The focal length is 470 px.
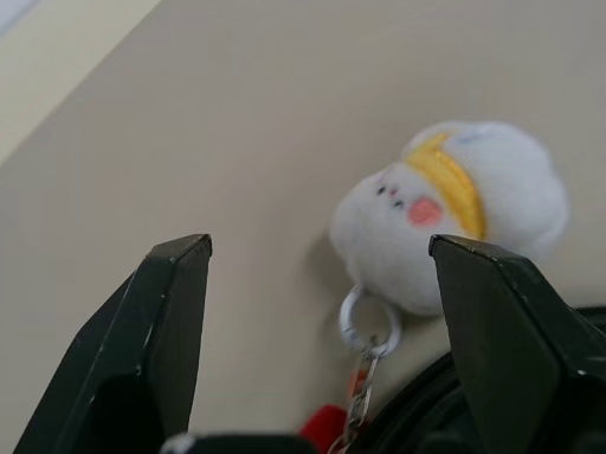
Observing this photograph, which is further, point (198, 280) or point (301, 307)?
point (301, 307)

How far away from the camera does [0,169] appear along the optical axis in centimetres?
29.7

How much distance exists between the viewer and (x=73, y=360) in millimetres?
63

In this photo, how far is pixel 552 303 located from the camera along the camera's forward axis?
7.1cm

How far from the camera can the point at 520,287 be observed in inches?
2.91

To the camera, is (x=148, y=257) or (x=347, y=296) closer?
(x=148, y=257)

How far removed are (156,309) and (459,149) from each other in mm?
115

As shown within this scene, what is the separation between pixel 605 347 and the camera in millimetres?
65

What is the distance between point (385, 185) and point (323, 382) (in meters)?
0.066

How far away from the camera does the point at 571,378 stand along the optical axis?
63 millimetres

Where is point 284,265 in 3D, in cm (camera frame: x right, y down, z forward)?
(-0.7, 1.4, 17.4)

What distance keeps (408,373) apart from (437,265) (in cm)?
4.6

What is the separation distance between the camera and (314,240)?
0.575 ft

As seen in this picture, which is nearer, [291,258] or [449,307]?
[449,307]

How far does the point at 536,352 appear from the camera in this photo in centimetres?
6.7

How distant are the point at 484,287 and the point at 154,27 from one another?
0.313m

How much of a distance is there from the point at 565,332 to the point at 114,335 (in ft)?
0.207

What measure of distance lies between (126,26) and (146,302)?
33.1cm

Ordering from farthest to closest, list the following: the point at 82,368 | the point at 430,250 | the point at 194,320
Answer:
the point at 430,250, the point at 194,320, the point at 82,368

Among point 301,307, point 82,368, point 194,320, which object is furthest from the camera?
point 301,307

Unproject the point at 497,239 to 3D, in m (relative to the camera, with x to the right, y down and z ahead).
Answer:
(0.059, 0.004, 0.145)

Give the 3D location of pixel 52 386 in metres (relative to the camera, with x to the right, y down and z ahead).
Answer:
(-0.033, 0.021, 0.060)

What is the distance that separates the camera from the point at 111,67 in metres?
0.311
